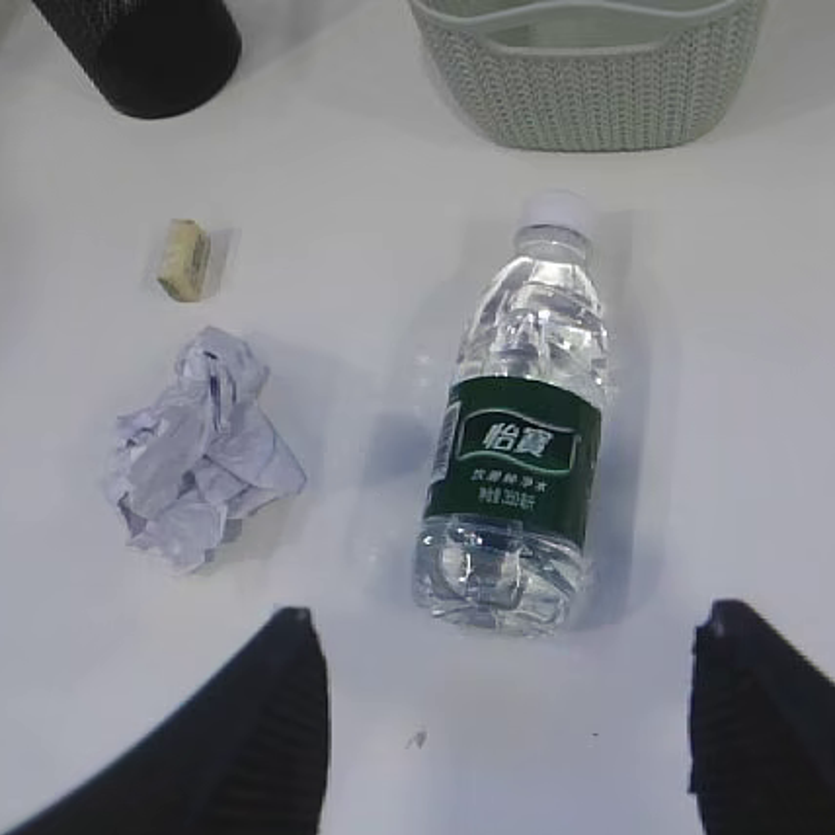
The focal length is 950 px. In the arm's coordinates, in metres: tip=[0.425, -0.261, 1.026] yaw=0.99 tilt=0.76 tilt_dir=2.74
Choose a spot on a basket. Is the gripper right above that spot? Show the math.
Basket: pixel (597, 80)
Where the gripper would land: (604, 708)
Error right in the image ≈ 0.010 m
Error up in the image ≈ 0.243 m
Image right, in the arm's axes = (cos(yaw), sin(yaw)) = (cos(0.99), sin(0.99)) = (0.549, 0.836)
Image up, in the arm's axes = (-sin(yaw), cos(yaw)) = (-0.836, 0.549)
Move = error right × image right + error up × image up = 0.010 × (0.549, 0.836) + 0.243 × (-0.836, 0.549) = (-0.198, 0.142) m
Target = tip + move = (0.425, -0.261) + (-0.198, 0.142) = (0.227, -0.119) m
Length of the move = √((-0.198)² + 0.142²) = 0.244 m
Lined up (within 0.02 m)? 0.244 ≥ 0.02, so no
